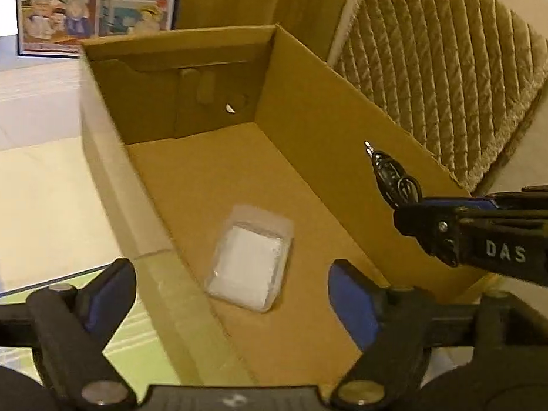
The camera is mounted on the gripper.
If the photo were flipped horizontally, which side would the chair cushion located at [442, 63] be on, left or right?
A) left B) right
A)
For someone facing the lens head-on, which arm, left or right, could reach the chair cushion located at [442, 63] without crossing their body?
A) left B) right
A)
